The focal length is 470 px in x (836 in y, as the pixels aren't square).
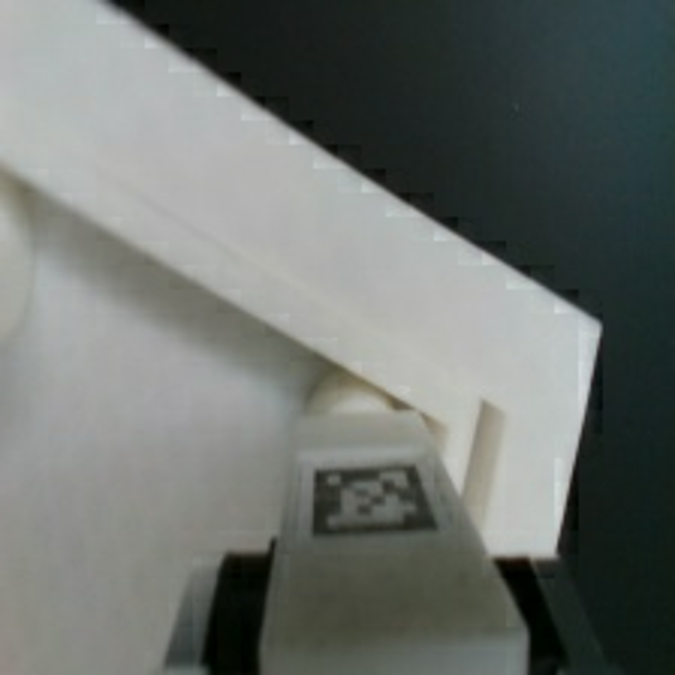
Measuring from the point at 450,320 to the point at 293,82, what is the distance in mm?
61

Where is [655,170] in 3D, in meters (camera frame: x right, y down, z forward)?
(0.098, -0.028, 0.149)

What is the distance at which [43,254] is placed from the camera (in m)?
0.136

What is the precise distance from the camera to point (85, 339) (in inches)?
5.48

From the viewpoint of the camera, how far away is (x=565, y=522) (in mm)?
157

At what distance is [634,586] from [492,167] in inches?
3.70

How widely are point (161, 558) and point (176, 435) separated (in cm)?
2.3

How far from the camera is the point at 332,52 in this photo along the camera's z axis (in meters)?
0.140

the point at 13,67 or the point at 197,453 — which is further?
the point at 197,453

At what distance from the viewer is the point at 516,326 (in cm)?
12.1

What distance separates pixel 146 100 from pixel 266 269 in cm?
3.5

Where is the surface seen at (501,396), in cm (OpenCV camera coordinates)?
(4.1, 0.9, 12.3)

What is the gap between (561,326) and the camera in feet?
0.402

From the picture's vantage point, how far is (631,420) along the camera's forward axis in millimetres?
155

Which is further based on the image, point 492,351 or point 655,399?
point 655,399

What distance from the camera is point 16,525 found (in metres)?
0.143

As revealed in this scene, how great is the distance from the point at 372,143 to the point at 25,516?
122 mm

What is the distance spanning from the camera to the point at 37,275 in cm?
13.7

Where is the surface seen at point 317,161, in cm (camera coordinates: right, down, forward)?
(-0.6, -2.3, 11.4)

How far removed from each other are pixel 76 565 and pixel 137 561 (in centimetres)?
1.8

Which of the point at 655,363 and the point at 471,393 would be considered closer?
the point at 471,393
